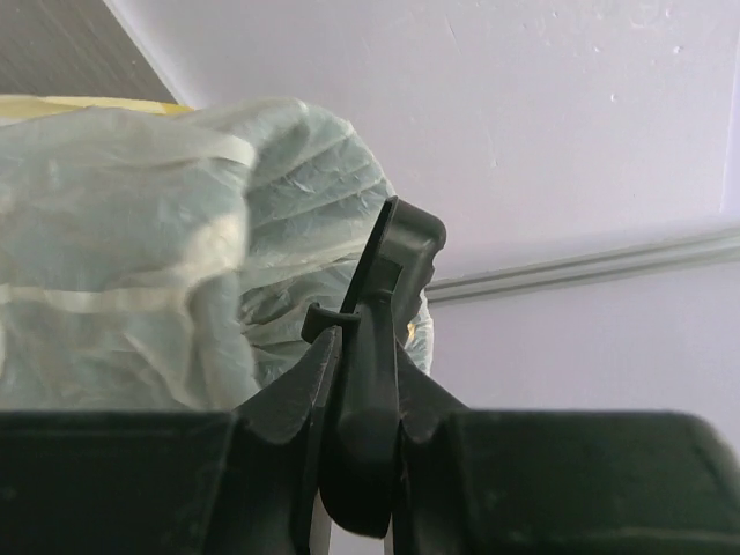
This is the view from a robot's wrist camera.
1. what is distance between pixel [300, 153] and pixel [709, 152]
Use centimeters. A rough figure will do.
Somewhere around 50 centimeters.
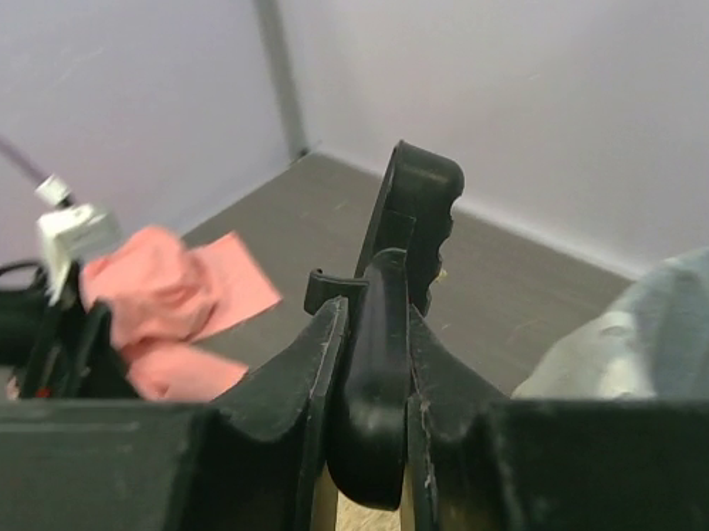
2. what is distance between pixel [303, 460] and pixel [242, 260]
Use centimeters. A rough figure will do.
Somewhere around 80 centimeters.
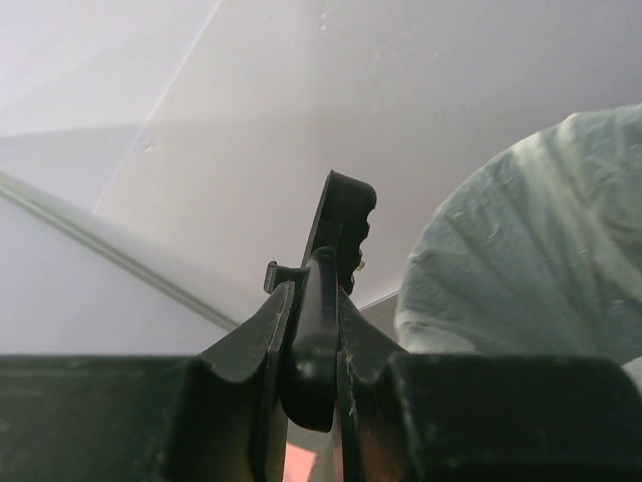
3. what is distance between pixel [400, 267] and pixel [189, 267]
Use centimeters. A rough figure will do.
Somewhere around 52 centimeters.
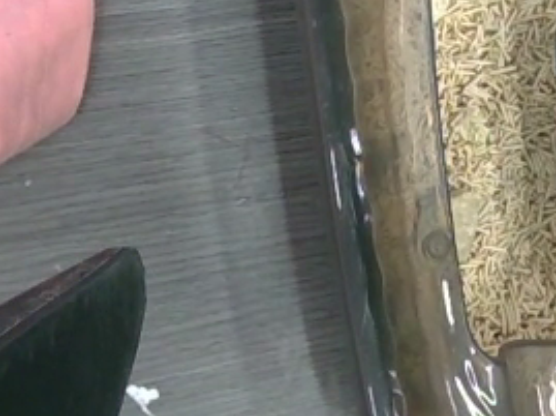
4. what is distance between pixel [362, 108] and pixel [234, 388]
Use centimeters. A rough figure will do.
Somewhere around 12 centimeters.
